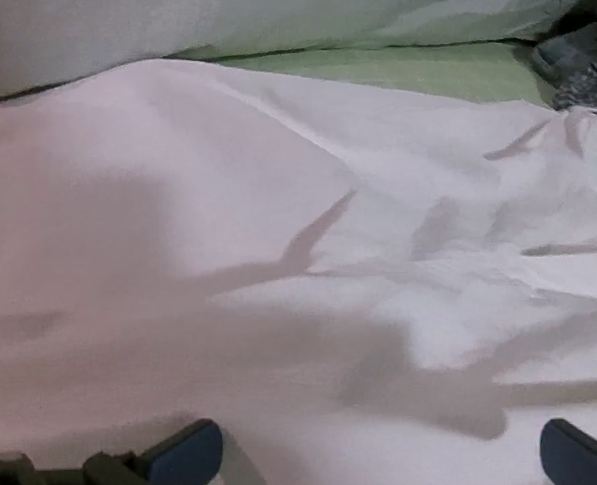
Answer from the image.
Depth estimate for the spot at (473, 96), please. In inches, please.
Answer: 18.1
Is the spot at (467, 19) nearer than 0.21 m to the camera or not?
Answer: no
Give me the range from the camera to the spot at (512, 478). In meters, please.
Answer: 0.148
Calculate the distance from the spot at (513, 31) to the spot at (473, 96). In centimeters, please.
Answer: 17.4
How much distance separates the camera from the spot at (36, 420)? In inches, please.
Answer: 6.5
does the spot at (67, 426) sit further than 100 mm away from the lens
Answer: yes
